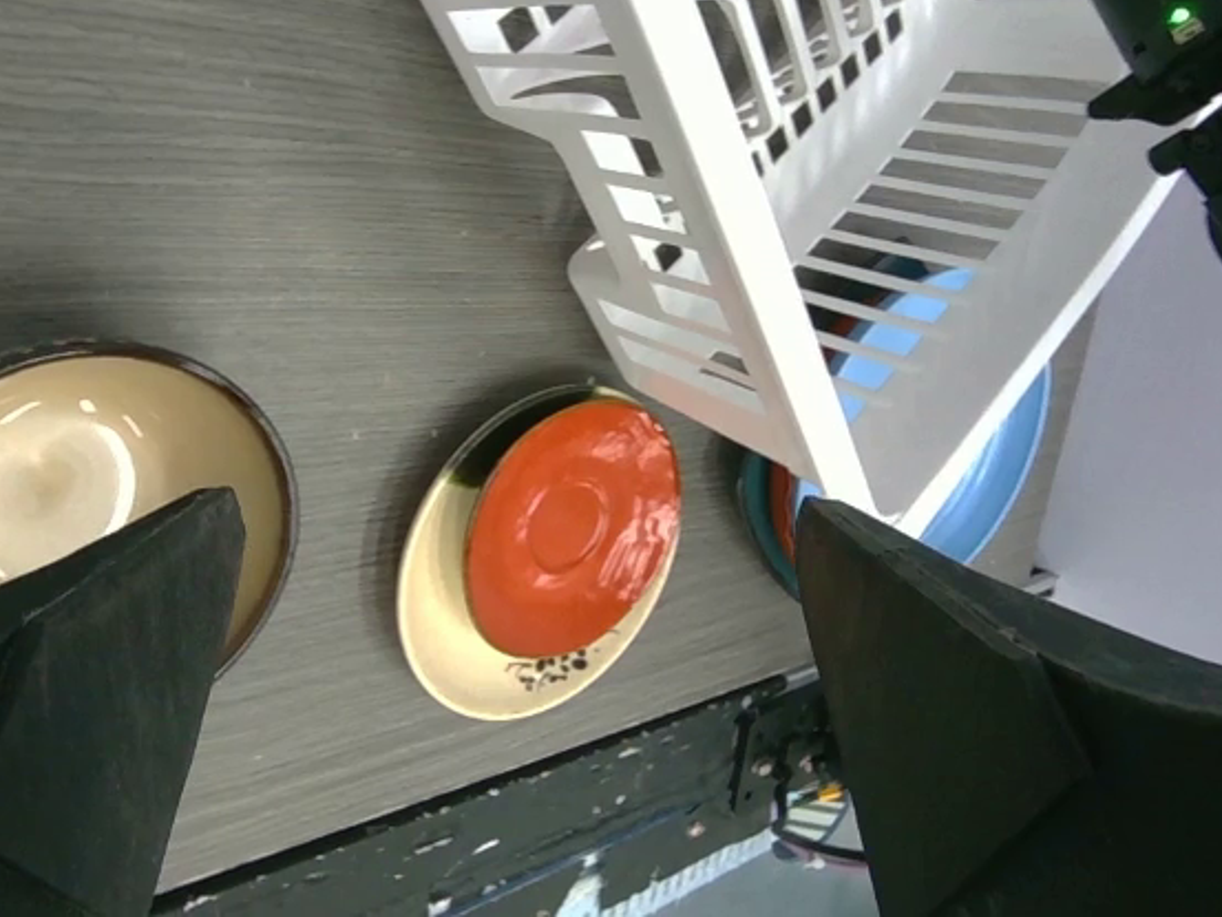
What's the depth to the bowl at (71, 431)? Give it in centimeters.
28.2 centimeters or so.
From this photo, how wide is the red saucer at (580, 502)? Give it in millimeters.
About 119 millimeters.
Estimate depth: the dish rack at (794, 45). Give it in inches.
14.2 inches or so.
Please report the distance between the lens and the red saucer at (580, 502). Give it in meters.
Somewhere near 0.410 meters.
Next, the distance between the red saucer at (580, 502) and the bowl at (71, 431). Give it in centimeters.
20.6 centimeters or so.
